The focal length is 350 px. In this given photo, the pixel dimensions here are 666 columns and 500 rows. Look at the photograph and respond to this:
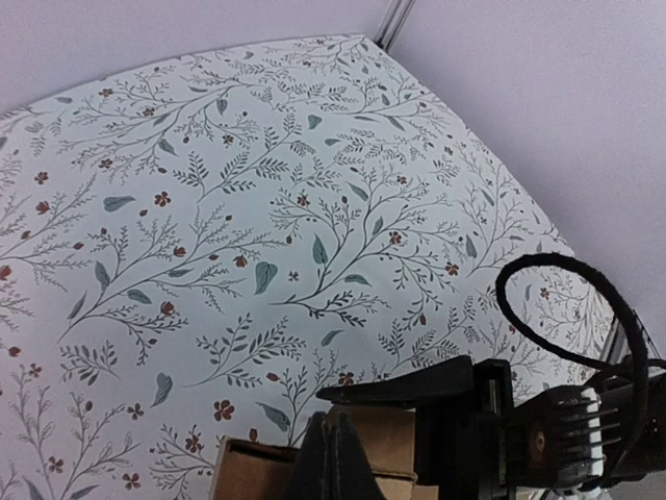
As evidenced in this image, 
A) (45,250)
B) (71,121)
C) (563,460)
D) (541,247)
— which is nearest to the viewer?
(563,460)

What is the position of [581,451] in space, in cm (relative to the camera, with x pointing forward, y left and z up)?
(8.0, -8.0, -6.6)

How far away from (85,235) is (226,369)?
17.6cm

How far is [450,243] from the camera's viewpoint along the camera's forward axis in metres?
0.404

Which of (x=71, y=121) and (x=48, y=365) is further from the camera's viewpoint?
(x=71, y=121)

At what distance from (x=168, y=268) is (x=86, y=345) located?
0.097 meters

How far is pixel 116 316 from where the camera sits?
24.9 centimetres

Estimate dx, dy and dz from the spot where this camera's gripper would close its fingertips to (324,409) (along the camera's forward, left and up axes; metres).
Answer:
(0.175, 0.005, -0.081)

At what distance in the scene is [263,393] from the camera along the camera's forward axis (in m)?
0.260

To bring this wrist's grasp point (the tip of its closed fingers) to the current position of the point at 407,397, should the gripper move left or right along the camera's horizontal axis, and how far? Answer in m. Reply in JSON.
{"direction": "right", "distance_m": 0.037}

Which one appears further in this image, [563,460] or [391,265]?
[391,265]

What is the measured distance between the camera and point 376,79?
1.778 ft

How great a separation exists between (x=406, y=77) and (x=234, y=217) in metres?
0.436

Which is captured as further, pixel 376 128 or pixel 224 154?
pixel 376 128

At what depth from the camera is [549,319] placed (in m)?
0.399

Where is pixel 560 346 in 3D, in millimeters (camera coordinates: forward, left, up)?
(382, -300, -132)

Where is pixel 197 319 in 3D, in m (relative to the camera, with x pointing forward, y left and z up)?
(0.272, 0.108, -0.061)

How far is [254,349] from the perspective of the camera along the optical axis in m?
0.275

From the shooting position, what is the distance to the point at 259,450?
0.324 feet

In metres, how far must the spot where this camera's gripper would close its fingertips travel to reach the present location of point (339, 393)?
0.076

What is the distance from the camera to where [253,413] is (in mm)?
249

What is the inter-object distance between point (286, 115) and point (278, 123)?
0.022m

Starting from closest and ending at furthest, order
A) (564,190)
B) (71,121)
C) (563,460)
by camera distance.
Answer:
(563,460) → (71,121) → (564,190)

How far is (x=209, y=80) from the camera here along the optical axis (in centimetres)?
42.0

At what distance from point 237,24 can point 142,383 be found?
0.488m

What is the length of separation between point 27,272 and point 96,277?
0.234 ft

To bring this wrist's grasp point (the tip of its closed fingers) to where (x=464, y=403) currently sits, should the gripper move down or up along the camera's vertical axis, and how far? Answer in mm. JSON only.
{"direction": "down", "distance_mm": 37}
